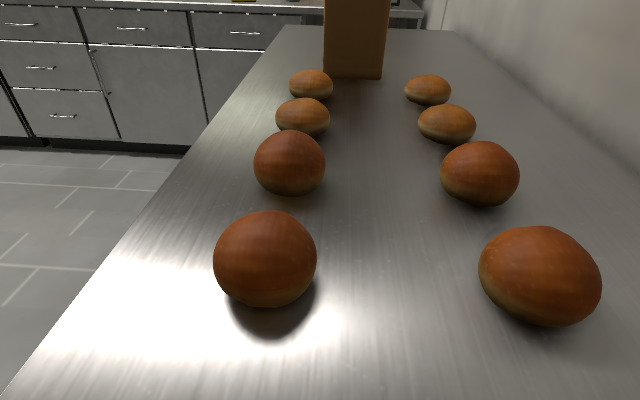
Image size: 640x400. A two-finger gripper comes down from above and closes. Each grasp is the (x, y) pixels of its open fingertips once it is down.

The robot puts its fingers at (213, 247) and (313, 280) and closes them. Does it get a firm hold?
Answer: Yes

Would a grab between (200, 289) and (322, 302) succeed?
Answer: No

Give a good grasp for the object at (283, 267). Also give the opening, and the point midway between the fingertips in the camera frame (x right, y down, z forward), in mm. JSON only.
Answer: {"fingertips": [[209, 276], [317, 242]], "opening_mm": 90, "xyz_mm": [-42, 47, 272]}

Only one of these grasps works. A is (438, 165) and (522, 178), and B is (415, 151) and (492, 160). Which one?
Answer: A

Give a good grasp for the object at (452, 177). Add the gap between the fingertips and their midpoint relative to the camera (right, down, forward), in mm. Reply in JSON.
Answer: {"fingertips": [[438, 167], [522, 177]], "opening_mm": 90, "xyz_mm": [180, -31, 384]}

